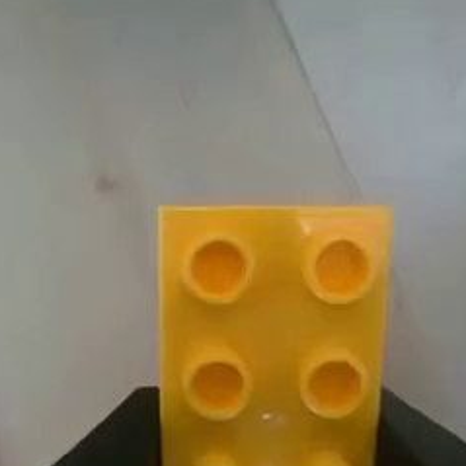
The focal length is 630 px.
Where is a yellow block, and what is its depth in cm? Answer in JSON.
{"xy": [273, 273], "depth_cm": 8.5}
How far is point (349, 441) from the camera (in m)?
0.088
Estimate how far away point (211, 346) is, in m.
0.087
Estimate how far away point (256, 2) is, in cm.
13.2
